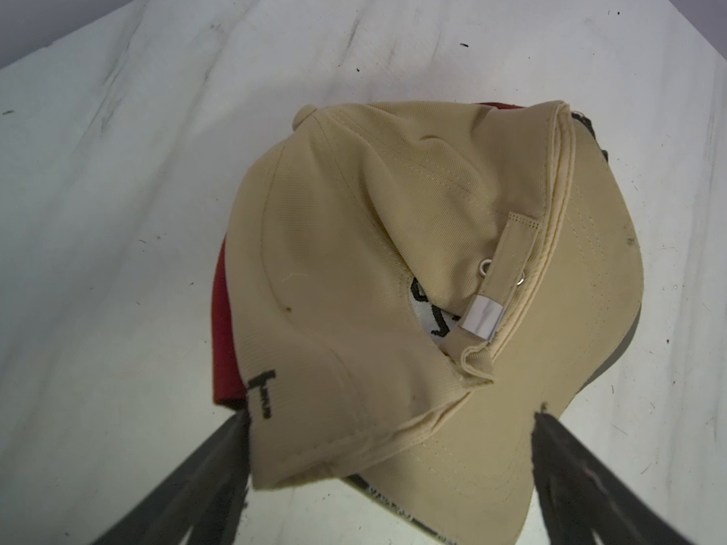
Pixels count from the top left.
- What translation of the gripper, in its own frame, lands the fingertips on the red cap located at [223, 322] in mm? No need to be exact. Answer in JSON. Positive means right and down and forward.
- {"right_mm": -52, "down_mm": -24, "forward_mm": 17}
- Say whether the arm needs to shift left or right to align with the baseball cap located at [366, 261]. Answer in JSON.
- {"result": "left"}
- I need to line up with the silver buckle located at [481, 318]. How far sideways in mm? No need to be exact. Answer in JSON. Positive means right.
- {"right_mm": 45}
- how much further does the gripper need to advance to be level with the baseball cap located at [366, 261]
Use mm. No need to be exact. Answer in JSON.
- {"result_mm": 81}
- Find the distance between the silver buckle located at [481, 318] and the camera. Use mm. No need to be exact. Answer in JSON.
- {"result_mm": 176}
